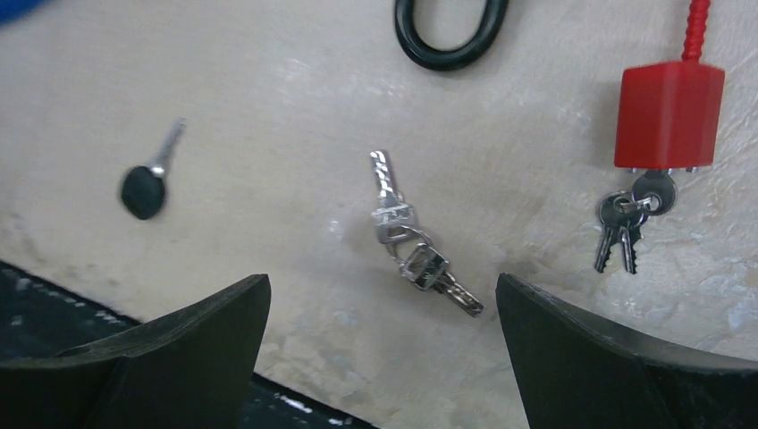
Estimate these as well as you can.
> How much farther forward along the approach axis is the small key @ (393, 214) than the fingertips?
3.9 cm
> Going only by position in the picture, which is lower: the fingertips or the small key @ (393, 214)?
the fingertips
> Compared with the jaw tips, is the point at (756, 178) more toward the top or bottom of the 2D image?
top
